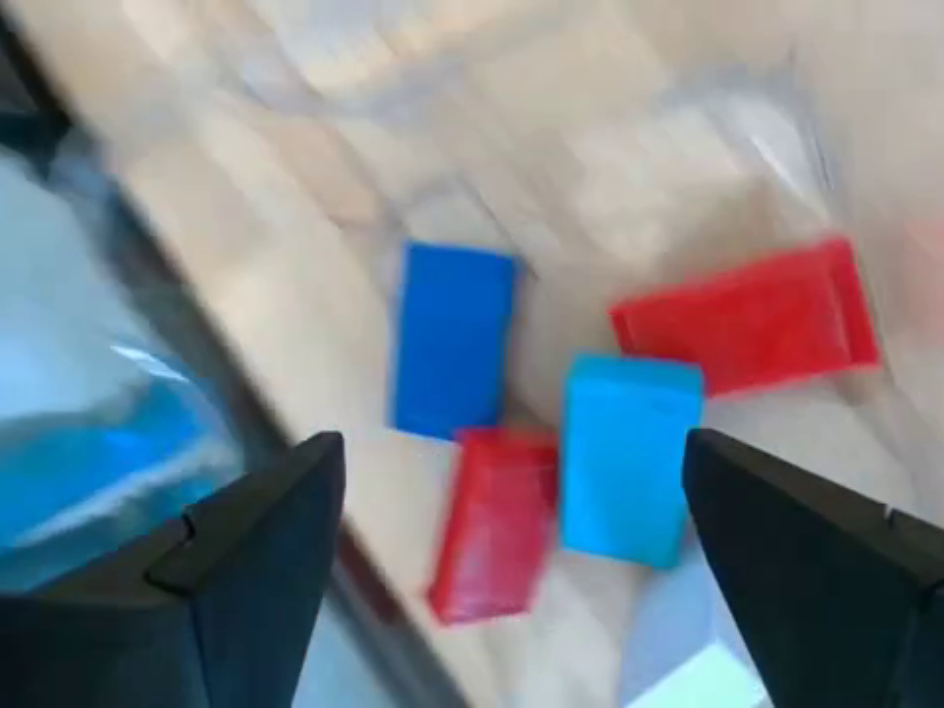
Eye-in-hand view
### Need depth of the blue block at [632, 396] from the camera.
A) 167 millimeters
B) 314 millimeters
A

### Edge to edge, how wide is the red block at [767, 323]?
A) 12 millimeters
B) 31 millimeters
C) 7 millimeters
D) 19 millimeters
B

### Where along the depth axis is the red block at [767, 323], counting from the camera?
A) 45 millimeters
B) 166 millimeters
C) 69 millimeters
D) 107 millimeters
B

